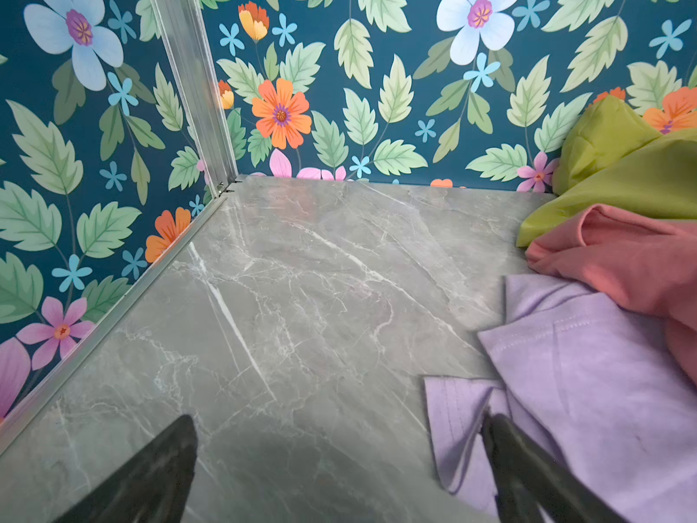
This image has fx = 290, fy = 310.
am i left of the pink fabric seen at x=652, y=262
yes
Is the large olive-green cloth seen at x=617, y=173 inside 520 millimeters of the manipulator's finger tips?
yes
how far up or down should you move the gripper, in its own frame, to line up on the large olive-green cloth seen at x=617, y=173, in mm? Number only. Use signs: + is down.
-36
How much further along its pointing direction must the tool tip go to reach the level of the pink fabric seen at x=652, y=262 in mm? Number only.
107
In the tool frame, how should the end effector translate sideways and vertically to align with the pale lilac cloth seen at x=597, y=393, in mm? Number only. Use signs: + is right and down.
+146, +49
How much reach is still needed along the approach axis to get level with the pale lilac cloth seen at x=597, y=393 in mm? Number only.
55
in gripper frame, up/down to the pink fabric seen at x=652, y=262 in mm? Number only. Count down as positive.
-3
